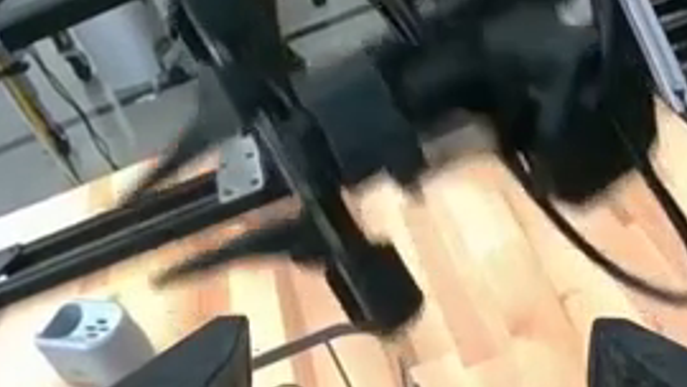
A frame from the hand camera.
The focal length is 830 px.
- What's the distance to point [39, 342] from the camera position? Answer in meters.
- Maybe 0.719 meters.
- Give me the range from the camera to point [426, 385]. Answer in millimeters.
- 618 millimeters from the camera.
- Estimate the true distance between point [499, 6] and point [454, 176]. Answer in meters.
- Approximately 0.456 meters.
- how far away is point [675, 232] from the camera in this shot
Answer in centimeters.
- Close to 65.6 centimeters.
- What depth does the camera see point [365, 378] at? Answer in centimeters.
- 64.3 centimeters.
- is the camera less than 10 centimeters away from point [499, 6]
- No
